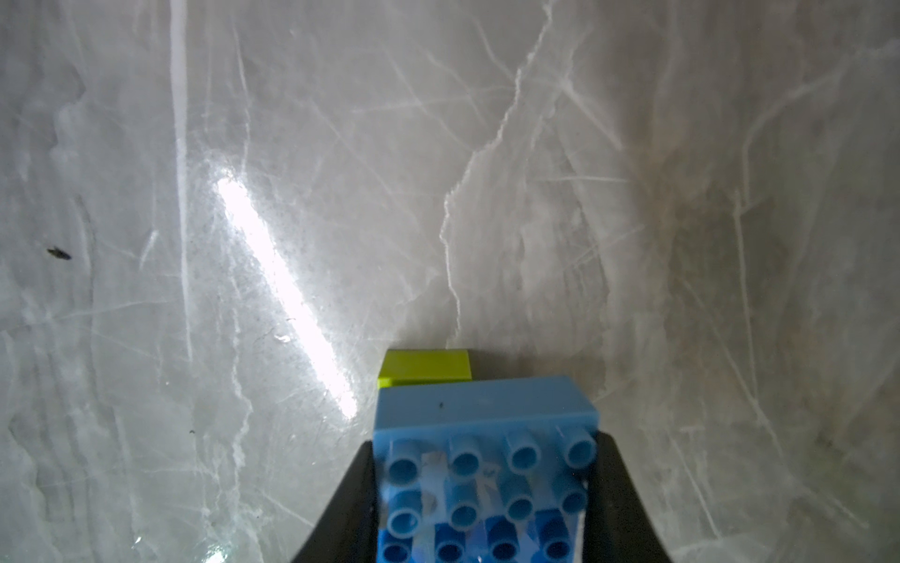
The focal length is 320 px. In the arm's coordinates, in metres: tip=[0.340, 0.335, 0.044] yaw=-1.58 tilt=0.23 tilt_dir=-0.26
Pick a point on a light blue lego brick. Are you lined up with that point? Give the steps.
Light blue lego brick: pixel (487, 410)
Spot straight below the gripper: (449, 460)
Offset right in the picture ≈ 0.010 m
Offset up in the picture ≈ 0.018 m
Picture right, in the arm's axes = (cos(yaw), sin(yaw)) = (cos(-1.58), sin(-1.58)) = (-0.009, -1.000)
Picture up, in the arm's axes = (-sin(yaw), cos(yaw)) = (1.000, -0.009)
Move = offset right * picture right + offset up * picture up = 0.010 * (-0.009, -1.000) + 0.018 * (1.000, -0.009) = (0.018, -0.010) m
Goal = tip + move = (0.340, 0.335) + (0.018, -0.010) = (0.358, 0.325) m
Distance to move = sqrt(0.018^2 + (-0.010)^2) = 0.021 m
Lined up (within 0.02 m)? 0.021 >= 0.02, so no
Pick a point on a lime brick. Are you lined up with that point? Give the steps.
Lime brick: pixel (425, 368)
Spot straight below the gripper: (449, 460)
Offset right in the picture ≈ -0.007 m
Offset up in the picture ≈ 0.018 m
Picture right, in the arm's axes = (cos(yaw), sin(yaw)) = (cos(-1.58), sin(-1.58)) = (-0.009, -1.000)
Picture up, in the arm's axes = (-sin(yaw), cos(yaw)) = (1.000, -0.009)
Move = offset right * picture right + offset up * picture up = -0.007 * (-0.009, -1.000) + 0.018 * (1.000, -0.009) = (0.018, 0.007) m
Goal = tip + move = (0.340, 0.335) + (0.018, 0.007) = (0.358, 0.342) m
Distance to move = sqrt(0.018^2 + 0.007^2) = 0.019 m
Lined up (within 0.02 m)? 0.019 < 0.02, so yes
